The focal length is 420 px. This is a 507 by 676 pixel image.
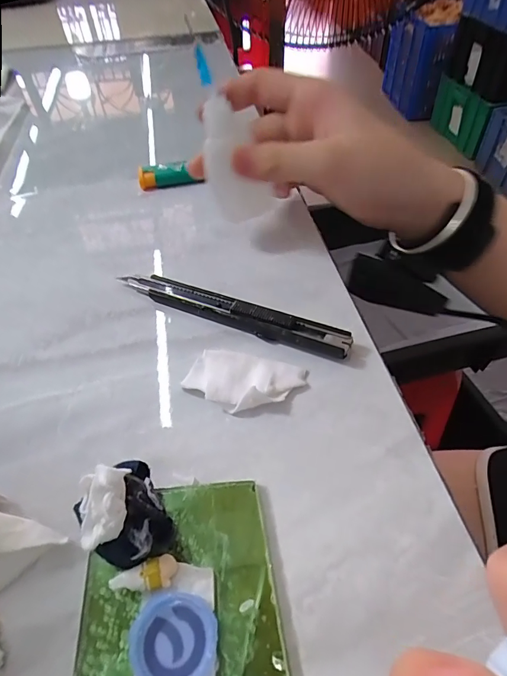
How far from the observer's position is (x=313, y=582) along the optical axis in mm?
147

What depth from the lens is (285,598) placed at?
0.14 metres

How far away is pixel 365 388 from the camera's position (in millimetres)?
200

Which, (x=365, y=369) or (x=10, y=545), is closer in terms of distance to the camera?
(x=10, y=545)

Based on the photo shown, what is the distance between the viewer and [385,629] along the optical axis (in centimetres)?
13.6

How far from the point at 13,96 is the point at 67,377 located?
16.06 inches

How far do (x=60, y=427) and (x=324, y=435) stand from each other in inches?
4.72

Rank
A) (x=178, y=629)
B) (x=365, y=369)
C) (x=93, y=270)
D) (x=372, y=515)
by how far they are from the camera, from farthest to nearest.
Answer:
(x=93, y=270), (x=365, y=369), (x=372, y=515), (x=178, y=629)

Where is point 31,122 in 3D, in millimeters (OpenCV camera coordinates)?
(-220, -214, 413)

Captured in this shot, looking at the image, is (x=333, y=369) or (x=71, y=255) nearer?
(x=333, y=369)

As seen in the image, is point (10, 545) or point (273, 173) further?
point (273, 173)

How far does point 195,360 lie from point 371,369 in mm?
89

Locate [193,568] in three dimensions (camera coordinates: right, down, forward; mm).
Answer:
(-21, 81, 146)

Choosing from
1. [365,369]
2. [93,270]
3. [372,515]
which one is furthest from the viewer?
[93,270]

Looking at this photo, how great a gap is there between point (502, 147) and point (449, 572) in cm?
179.8

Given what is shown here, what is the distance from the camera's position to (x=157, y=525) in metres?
0.14

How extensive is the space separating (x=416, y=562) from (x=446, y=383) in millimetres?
467

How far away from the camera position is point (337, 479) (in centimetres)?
16.9

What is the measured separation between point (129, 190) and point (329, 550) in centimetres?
28.6

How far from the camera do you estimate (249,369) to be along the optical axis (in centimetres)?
20.4

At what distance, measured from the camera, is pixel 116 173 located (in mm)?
339

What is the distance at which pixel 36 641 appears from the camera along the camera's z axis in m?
0.14

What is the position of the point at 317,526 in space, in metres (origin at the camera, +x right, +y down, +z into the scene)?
(0.025, 0.072, 0.159)
